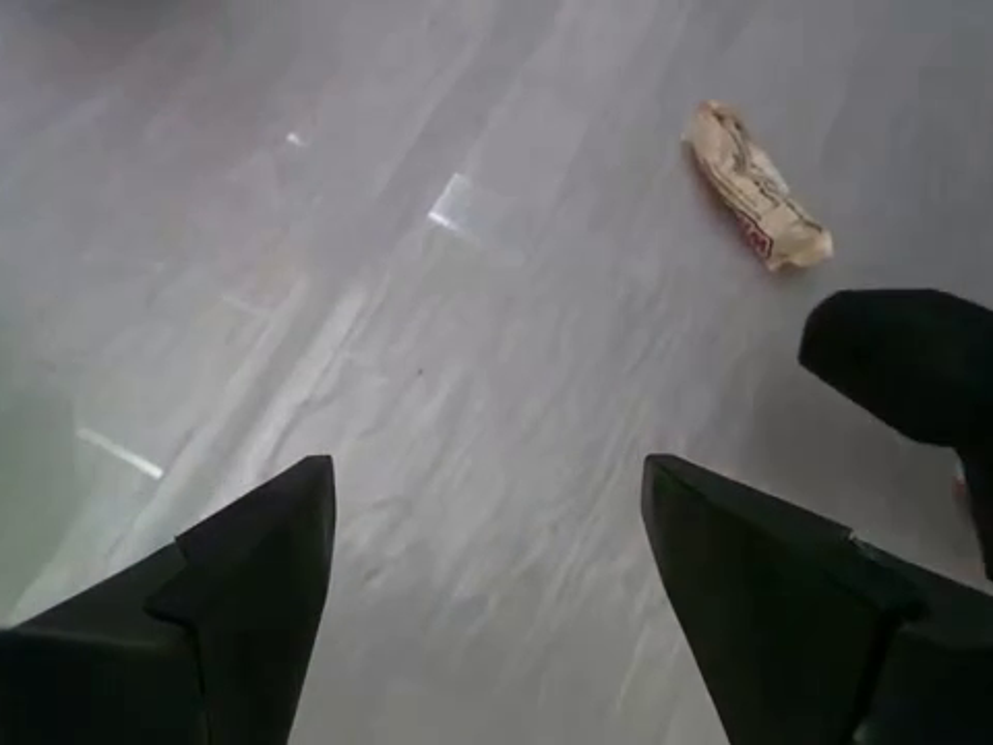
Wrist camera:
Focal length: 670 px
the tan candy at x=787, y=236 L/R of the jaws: right
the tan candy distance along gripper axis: 0.169 meters
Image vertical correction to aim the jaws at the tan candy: up
